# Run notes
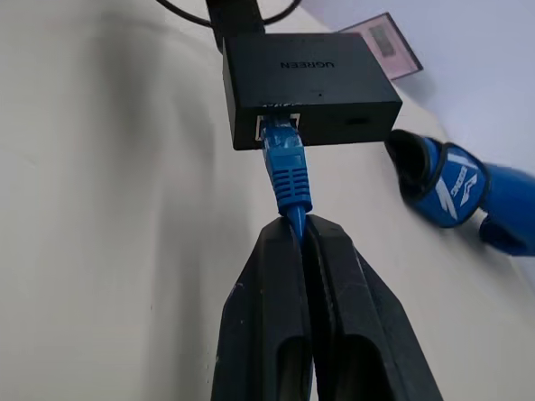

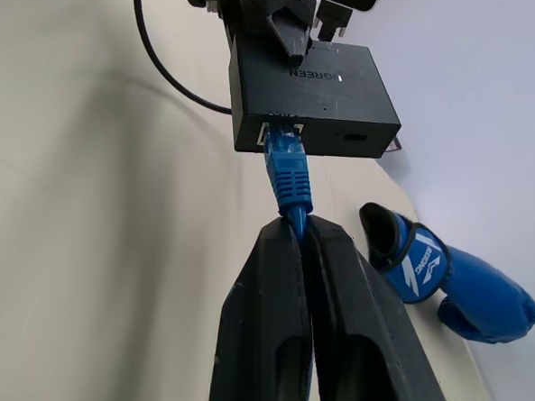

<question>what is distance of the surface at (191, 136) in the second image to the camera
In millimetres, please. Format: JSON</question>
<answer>{"answer_mm": 283}</answer>
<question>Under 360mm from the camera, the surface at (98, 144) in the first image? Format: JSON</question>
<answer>{"answer": true}</answer>
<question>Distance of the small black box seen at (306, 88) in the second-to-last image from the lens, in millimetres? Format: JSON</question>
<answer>{"answer_mm": 124}</answer>
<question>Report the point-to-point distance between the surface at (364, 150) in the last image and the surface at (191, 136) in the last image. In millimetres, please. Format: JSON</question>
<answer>{"answer_mm": 177}</answer>
